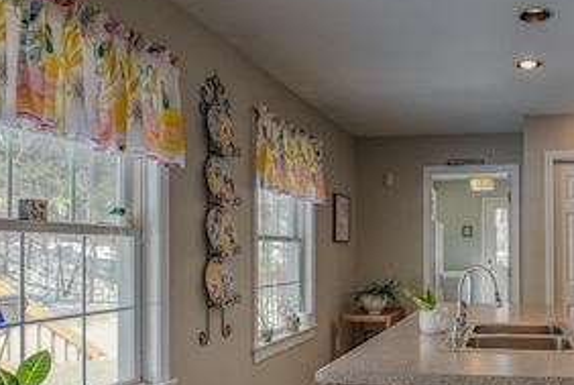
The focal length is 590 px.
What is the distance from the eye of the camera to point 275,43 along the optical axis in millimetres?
3307

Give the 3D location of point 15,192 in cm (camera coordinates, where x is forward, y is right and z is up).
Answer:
(210, -83, -1)

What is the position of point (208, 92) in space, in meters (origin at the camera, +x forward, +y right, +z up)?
(3.10, -0.35, 0.48)

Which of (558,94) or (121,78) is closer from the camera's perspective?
(121,78)

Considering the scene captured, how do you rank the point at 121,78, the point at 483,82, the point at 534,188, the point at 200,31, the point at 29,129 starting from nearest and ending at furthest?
1. the point at 29,129
2. the point at 121,78
3. the point at 200,31
4. the point at 483,82
5. the point at 534,188

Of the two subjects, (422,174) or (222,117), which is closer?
(222,117)

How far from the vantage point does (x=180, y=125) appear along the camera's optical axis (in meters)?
2.69

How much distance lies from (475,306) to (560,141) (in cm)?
185

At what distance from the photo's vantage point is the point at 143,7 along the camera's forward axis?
8.70 ft

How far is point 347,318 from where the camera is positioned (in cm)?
492

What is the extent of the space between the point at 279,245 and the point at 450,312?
4.94ft

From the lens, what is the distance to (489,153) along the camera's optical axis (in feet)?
17.4

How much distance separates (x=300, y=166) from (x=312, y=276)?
3.02ft

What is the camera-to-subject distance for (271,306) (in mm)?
3981

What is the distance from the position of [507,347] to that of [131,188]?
1.73 meters

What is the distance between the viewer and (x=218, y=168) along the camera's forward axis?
304cm

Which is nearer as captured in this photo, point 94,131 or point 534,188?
point 94,131

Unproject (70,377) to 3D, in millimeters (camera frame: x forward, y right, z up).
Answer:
(2269, -751, -675)

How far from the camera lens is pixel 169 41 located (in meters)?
2.82

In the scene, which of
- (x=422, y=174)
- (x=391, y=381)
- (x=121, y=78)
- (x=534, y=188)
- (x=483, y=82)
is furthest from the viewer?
(x=422, y=174)

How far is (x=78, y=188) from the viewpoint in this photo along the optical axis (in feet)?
7.81

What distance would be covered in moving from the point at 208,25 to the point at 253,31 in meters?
0.21

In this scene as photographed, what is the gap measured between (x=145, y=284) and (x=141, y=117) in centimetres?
69
